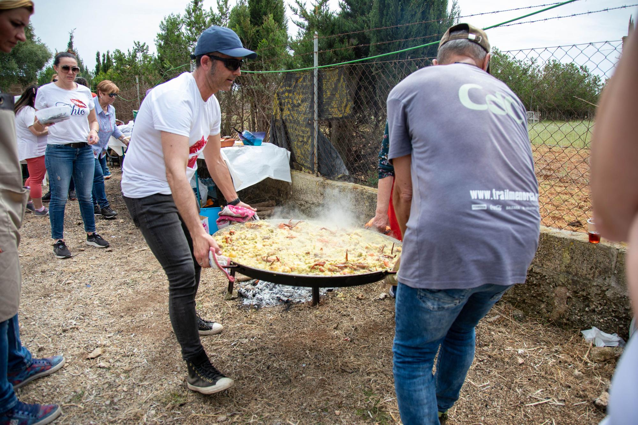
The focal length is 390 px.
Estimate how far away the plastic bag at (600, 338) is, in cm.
315.6
